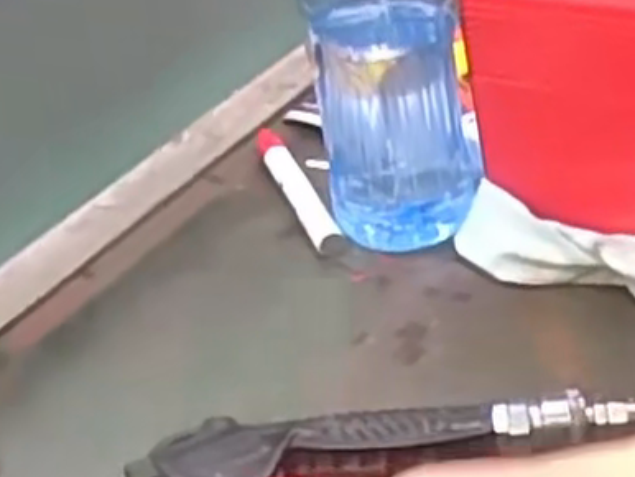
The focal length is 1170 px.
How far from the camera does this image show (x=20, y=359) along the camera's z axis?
52.1cm

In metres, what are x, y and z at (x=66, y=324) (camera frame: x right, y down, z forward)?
(-0.118, 0.040, 0.543)

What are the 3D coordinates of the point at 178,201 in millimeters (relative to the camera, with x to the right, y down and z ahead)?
(-74, -20, 621)

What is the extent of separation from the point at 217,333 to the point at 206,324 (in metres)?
0.010

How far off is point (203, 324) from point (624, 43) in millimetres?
218

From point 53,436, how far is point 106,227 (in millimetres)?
156

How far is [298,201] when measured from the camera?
1.986 ft

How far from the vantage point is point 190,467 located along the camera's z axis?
427 mm

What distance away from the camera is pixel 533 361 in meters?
0.497

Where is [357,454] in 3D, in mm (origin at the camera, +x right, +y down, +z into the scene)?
(15, 81, 436)

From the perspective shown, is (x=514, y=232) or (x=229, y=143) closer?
(x=514, y=232)

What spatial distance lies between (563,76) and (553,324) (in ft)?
0.351

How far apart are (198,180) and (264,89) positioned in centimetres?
11.1

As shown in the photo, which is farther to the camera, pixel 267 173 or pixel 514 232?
pixel 267 173

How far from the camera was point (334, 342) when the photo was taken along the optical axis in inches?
20.35

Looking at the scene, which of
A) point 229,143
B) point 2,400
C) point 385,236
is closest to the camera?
point 2,400

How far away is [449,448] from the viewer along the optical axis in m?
0.431

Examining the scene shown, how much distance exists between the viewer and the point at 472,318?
52.8 centimetres

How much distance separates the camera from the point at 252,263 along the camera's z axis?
1.893 ft

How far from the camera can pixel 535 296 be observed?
532 mm

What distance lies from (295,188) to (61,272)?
0.129 m

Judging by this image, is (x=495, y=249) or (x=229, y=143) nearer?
(x=495, y=249)

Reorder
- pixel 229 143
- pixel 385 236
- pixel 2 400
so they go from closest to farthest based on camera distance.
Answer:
pixel 2 400 → pixel 385 236 → pixel 229 143
